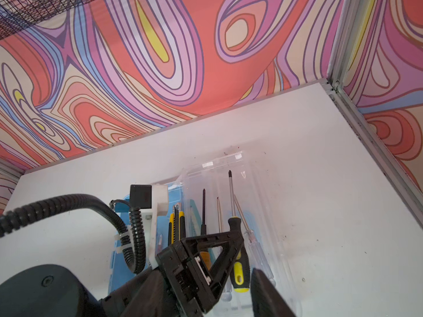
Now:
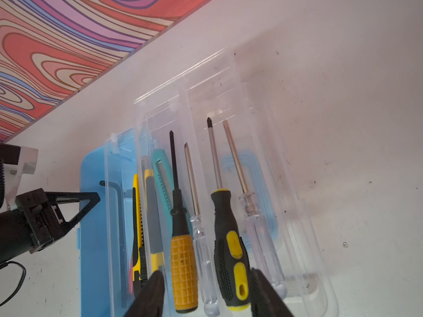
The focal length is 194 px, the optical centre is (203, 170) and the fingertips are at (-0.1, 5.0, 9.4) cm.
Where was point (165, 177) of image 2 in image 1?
[193, 217]
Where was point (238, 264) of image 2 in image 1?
[236, 263]
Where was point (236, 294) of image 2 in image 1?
[235, 282]
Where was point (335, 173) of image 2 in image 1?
[298, 232]
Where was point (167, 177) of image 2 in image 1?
[196, 218]
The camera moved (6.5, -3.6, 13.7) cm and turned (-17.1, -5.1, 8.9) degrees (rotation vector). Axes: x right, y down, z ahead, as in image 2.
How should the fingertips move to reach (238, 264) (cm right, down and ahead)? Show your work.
In image 1: (236, 263)
Lens distortion: small
Without the rotation = (236, 263) rotated by (17.1, 5.1, -8.9) degrees = (259, 193)
Disparity in y = 193 − 264 = -71 px
Pixels from centre = 193 − 170 = 23 px
Depth = (focal length × move down − pixels from centre × move ahead) ÷ disparity = (194 × (-3.6) − 23 × 13.7) ÷ (-71) = (-698.4 − 315.1) ÷ (-71) = -1013.5 ÷ (-71) = 14.3 cm
Right of the camera ≈ 2.5 cm
Down from the camera ≈ 6.5 cm
From the fingertips = (right, down, depth) − fingertips = (2.5, 6.5, 14.3) − (-0.1, 5.0, 9.4) = (2.6, 1.5, 4.9) cm
Between the fingers? no
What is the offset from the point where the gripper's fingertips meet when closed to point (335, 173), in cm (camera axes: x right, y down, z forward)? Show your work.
In image 1: (298, 232)
Lens distortion: small, but non-square pixels can throw off triangulation
Depth ≈ 24.0 cm
Right of the camera = (x − centre x) × depth ÷ focal length = (335 − 203) × 24.0 ÷ 194 = 16.3 cm
Down from the camera = (y − centre y) × depth ÷ focal length = (173 − 170) × 24.0 ÷ 194 = 0.4 cm
From the fingertips = (right, down, depth) − fingertips = (16.3, 0.4, 24.0) − (-0.1, 5.0, 9.4) = (16.4, -4.6, 14.6) cm
Between the fingers? no
